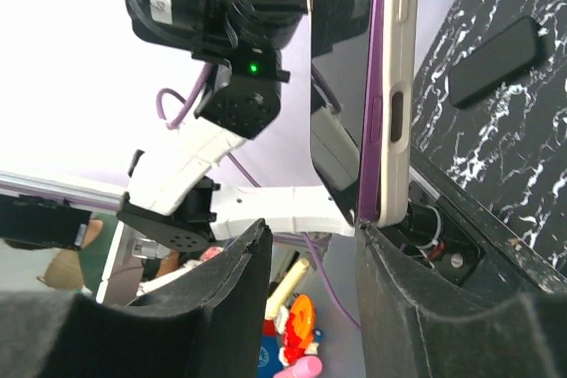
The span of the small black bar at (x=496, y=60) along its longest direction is 157 millimeters.
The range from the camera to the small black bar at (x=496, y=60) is 553 millimeters.
